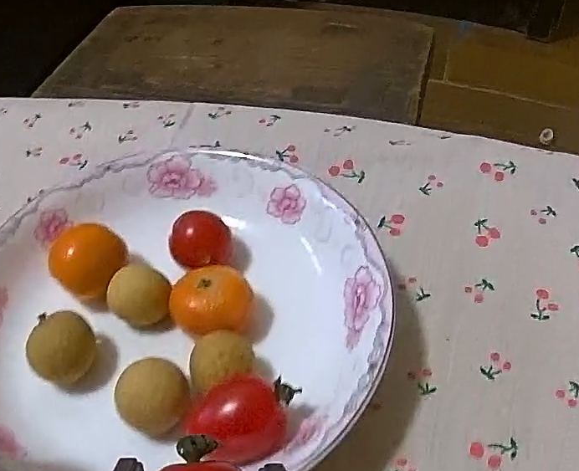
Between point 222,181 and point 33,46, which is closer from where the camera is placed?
point 222,181

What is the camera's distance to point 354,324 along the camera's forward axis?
24.1 centimetres

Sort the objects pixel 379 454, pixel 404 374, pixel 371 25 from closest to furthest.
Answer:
pixel 379 454 < pixel 404 374 < pixel 371 25

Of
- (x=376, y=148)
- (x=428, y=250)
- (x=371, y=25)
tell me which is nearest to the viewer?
(x=428, y=250)

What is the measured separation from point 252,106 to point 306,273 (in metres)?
0.167

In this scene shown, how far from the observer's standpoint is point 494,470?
8.52 inches

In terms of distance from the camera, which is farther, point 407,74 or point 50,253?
point 407,74

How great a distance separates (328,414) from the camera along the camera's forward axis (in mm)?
209

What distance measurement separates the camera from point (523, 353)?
0.251m

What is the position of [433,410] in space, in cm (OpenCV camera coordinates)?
(5.8, 6.7, 23.6)

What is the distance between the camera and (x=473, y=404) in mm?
236

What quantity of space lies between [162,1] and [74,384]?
0.743m

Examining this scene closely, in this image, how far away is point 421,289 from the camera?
0.911 feet

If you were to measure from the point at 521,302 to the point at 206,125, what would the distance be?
0.206 metres

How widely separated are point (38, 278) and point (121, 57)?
0.248m

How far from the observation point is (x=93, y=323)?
0.265m

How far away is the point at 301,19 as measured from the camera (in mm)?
484

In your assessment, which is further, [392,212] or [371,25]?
[371,25]

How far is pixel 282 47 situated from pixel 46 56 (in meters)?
0.304

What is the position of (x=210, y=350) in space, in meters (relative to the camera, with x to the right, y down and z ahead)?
(-0.029, 0.043, 0.228)

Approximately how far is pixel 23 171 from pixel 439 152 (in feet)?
0.804

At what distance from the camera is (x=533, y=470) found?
0.703ft

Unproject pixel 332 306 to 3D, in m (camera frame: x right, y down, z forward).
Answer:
(0.018, 0.029, 0.256)
